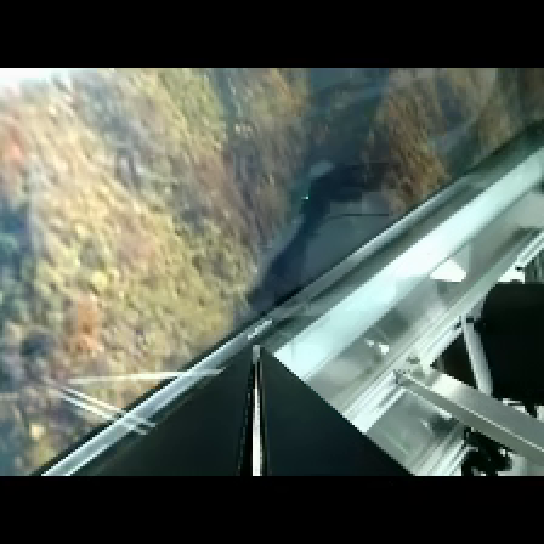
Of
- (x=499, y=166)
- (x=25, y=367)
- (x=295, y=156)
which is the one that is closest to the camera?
(x=25, y=367)

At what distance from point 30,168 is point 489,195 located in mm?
542

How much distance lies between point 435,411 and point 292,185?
0.302 m

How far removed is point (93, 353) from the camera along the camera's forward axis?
38.1cm

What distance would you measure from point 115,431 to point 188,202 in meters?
0.168

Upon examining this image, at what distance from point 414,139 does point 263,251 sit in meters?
0.236

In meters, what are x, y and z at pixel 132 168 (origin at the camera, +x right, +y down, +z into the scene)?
(-0.081, -0.075, 0.388)

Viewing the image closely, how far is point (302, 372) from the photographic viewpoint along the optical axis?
0.501m

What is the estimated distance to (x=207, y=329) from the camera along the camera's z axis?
44.1 centimetres

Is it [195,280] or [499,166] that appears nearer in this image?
[195,280]

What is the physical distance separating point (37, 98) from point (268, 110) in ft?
0.602

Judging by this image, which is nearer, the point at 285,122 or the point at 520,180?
the point at 285,122

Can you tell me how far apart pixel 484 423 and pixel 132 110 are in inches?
14.05

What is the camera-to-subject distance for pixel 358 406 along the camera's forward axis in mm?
537

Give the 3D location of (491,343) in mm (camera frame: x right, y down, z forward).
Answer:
(263, 70, 644)

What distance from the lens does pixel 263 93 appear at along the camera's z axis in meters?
0.456

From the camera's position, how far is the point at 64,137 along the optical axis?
1.169 ft

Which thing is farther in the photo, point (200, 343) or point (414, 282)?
point (414, 282)

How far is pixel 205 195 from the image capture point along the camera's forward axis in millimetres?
429

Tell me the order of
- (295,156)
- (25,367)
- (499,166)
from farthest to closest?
(499,166) → (295,156) → (25,367)

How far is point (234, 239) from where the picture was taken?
0.450 m

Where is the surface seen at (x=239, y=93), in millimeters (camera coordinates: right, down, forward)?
(-11, -142, 441)

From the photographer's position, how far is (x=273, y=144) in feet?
1.540
